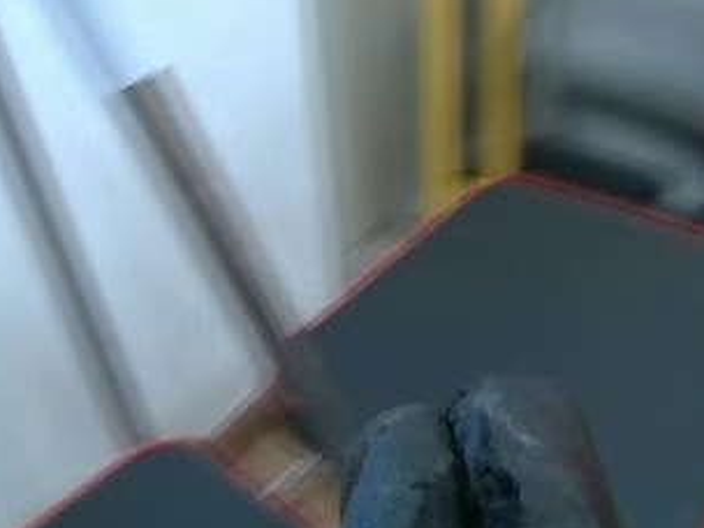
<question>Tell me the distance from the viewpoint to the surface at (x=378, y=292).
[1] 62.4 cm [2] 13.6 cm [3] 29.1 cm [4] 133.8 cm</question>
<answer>1</answer>
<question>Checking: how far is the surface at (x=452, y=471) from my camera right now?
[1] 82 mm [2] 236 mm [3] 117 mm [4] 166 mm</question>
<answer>1</answer>
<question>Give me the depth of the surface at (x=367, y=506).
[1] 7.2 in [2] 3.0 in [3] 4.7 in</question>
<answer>2</answer>
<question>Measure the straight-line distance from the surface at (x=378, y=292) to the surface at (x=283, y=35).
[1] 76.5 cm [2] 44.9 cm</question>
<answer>2</answer>
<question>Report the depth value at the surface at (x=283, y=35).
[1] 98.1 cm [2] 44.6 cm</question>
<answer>1</answer>
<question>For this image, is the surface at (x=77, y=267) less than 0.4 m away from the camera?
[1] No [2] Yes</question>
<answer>1</answer>
